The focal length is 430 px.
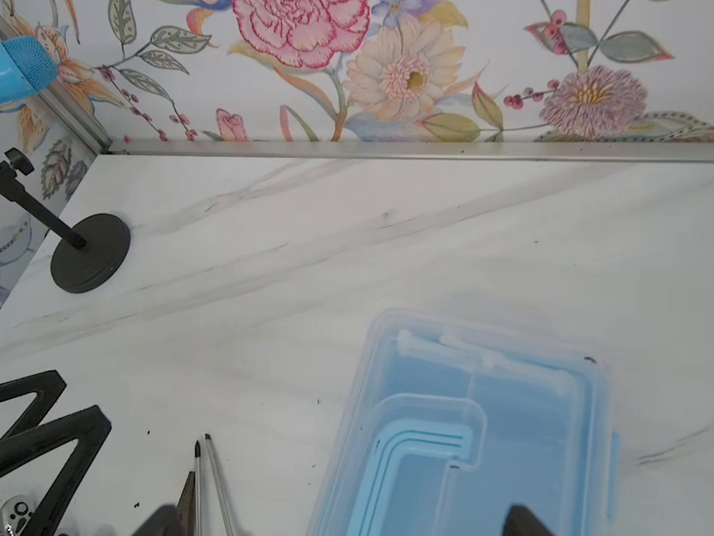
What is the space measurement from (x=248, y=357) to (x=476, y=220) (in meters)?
0.270

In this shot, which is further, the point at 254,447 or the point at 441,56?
the point at 441,56

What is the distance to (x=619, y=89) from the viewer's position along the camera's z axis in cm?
43.0

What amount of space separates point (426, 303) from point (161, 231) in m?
0.365

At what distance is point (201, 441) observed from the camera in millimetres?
401

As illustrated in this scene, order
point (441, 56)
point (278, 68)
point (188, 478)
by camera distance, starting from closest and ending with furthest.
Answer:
point (188, 478) → point (441, 56) → point (278, 68)

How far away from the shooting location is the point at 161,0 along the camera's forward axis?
48.4cm

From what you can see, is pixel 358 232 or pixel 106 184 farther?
pixel 106 184

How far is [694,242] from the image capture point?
0.384 meters

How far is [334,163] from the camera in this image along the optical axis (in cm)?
54.2

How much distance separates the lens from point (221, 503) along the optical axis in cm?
36.3

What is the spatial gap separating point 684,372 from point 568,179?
0.196 m

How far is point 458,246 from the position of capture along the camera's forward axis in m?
0.439

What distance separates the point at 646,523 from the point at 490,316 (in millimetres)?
175

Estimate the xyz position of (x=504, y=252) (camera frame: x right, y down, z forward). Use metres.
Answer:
(0.141, -0.013, 0.423)

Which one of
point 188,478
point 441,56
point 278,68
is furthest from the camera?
point 278,68

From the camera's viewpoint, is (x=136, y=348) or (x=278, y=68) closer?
(x=136, y=348)

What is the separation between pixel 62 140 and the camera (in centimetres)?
68.4

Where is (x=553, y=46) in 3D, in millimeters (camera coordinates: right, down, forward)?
(180, -190, 413)

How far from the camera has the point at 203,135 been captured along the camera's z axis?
655mm

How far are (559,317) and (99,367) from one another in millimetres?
484

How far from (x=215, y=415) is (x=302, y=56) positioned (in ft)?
1.236

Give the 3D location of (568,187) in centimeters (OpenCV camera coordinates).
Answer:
(21.0, -7.4, 44.2)
